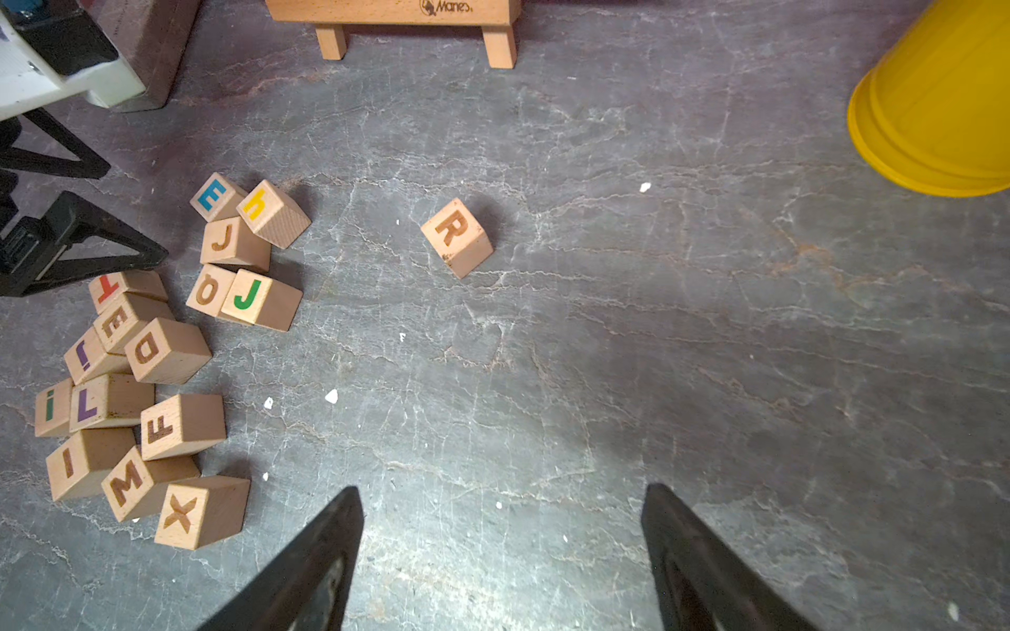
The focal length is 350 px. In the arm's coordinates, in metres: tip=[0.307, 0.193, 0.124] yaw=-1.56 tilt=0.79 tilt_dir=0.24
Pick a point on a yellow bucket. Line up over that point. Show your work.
Yellow bucket: pixel (906, 112)
Going straight down, the gripper lands at: (545, 468)
Error right in the picture: about 0.190 m
Error up in the picture: about 0.164 m
Picture right, in the arm's axes = (cos(yaw), sin(yaw)) = (cos(-1.56), sin(-1.56)) = (0.011, -1.000)
Picture up, in the arm's axes = (-sin(yaw), cos(yaw)) = (1.000, 0.011)
Move = error right * picture right + error up * picture up = 0.190 * (0.011, -1.000) + 0.164 * (1.000, 0.011) = (0.166, -0.188) m
Goal = tip + move = (0.307, 0.193) + (0.166, -0.188) = (0.473, 0.005) m
Length of the move = sqrt(0.166^2 + (-0.188)^2) = 0.251 m
Lined up before the move (within 0.02 m)? 0.251 >= 0.02, so no
